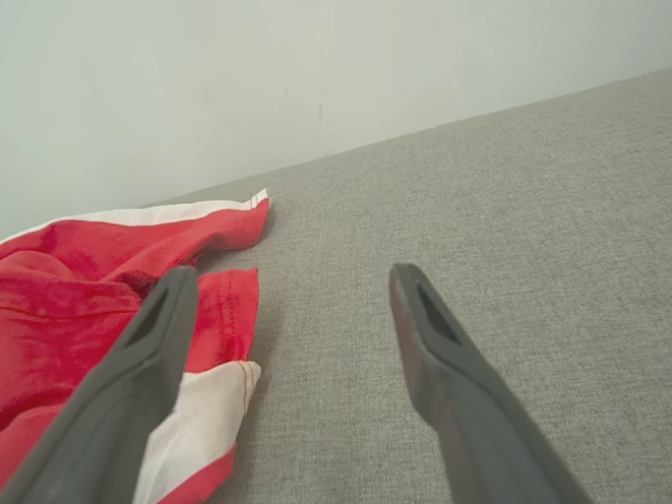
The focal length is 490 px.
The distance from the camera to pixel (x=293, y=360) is twenty-three centimetres.
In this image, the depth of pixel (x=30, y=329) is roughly twenty-four centimetres.
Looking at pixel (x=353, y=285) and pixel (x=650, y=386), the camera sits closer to pixel (x=650, y=386).
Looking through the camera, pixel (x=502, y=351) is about twenty centimetres away.
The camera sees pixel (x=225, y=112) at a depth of sixty-two centimetres.
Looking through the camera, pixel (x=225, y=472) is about eighteen centimetres away.
